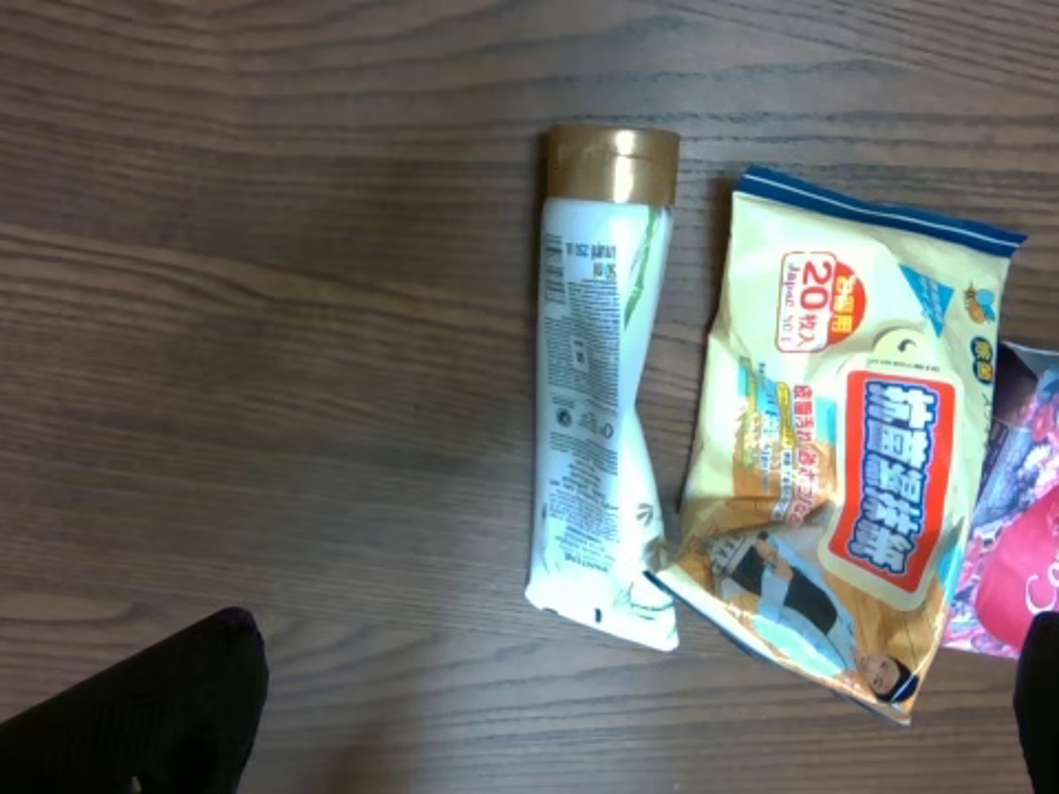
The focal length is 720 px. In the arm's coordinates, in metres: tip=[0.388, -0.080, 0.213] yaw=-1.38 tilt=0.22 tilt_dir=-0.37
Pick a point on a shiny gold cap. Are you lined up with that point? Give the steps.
Shiny gold cap: at (610, 162)
Going straight down, the gripper lands at: (569, 360)
Offset right in the image ≈ 0.014 m
Offset up in the image ≈ 0.071 m
Image right, in the arm's axes = (cos(yaw), sin(yaw)) = (cos(-1.38), sin(-1.38)) = (0.190, -0.982)
Image up, in the arm's axes = (-sin(yaw), cos(yaw)) = (0.982, 0.190)
Move = offset right · image right + offset up · image up = 0.014 · (0.190, -0.982) + 0.071 · (0.982, 0.190) = (0.072, 0.000) m
Goal = tip + move = (0.388, -0.080) + (0.072, 0.000) = (0.460, -0.080) m
Distance to move = √(0.072² + 0.000²) = 0.072 m
Lined up (within 0.02 m)? 0.072 ≥ 0.02, so no
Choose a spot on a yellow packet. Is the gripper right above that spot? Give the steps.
Yellow packet: at (850, 356)
Going straight down, the gripper lands at: (569, 360)
Offset right in the image ≈ 0.108 m
Offset up in the image ≈ 0.001 m
Image right, in the arm's axes = (cos(yaw), sin(yaw)) = (cos(-1.38), sin(-1.38)) = (0.190, -0.982)
Image up, in the arm's axes = (-sin(yaw), cos(yaw)) = (0.982, 0.190)
Move = offset right · image right + offset up · image up = 0.108 · (0.190, -0.982) + 0.001 · (0.982, 0.190) = (0.022, -0.106) m
Goal = tip + move = (0.388, -0.080) + (0.022, -0.106) = (0.410, -0.186) m
Distance to move = √(0.022² + (-0.106)²) = 0.108 m
Lined up (within 0.02 m)? 0.108 ≥ 0.02, so no
